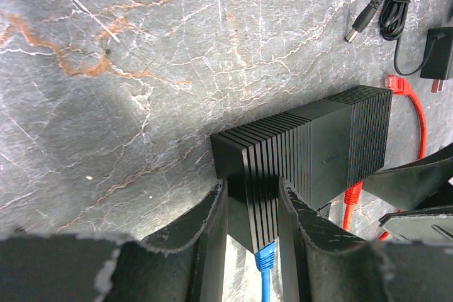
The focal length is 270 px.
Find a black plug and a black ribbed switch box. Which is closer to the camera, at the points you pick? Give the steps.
Black plug: pixel (441, 67), depth ≈ 26.7 cm
Black ribbed switch box: pixel (316, 145), depth ≈ 16.2 cm
Compare the depths: 16.2 < 26.7
Closer: black ribbed switch box
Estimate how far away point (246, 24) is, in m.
0.14
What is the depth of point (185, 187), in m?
0.14
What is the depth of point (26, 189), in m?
0.10
